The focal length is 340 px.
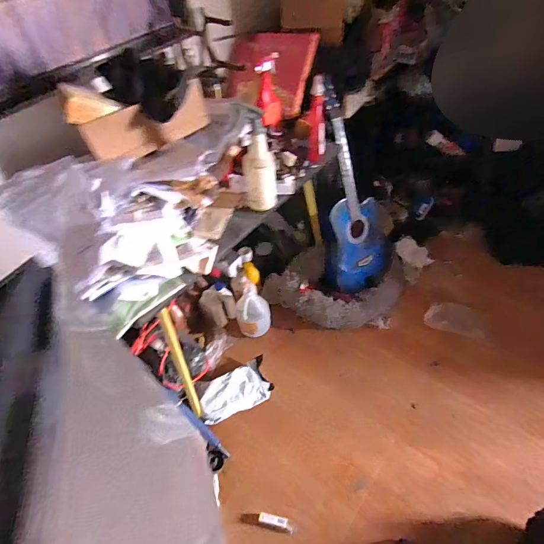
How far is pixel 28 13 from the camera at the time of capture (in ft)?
3.04

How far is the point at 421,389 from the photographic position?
1.40 metres

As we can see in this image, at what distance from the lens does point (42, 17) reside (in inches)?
37.57

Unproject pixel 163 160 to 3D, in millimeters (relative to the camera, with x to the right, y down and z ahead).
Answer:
(-318, -328, 1010)

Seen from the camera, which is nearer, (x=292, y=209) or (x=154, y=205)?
(x=154, y=205)

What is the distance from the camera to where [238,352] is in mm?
1519

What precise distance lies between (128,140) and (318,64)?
85.7 centimetres

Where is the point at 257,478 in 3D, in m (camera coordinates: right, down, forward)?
(-0.053, 0.748, 1.246)

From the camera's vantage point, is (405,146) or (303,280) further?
(405,146)

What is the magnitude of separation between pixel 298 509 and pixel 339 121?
1.41 m

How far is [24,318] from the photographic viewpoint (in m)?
0.48

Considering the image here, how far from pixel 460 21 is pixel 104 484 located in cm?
214.3

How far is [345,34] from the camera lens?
1304 millimetres

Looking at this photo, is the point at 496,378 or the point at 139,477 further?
the point at 496,378

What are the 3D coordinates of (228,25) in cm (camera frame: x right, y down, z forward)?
(-16.6, -94.1, 131.5)

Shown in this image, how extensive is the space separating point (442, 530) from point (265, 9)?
192.5 centimetres

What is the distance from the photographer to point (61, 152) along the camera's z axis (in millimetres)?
1125

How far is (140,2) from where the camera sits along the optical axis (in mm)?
1107

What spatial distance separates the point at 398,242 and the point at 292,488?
1221 mm

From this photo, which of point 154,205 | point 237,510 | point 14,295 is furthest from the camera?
point 237,510

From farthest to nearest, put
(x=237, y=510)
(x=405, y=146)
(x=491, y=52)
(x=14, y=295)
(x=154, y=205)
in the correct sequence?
(x=405, y=146), (x=491, y=52), (x=237, y=510), (x=154, y=205), (x=14, y=295)

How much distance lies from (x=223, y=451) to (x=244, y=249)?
2.838 ft

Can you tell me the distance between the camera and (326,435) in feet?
4.40
